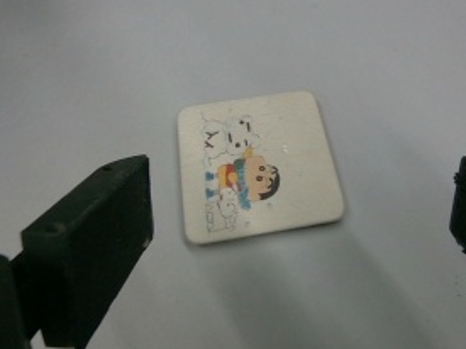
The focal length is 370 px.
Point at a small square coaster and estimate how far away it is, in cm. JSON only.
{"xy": [260, 182], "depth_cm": 13.5}
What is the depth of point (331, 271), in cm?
12.6
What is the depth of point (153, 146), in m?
0.149
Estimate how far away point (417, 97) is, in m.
0.157
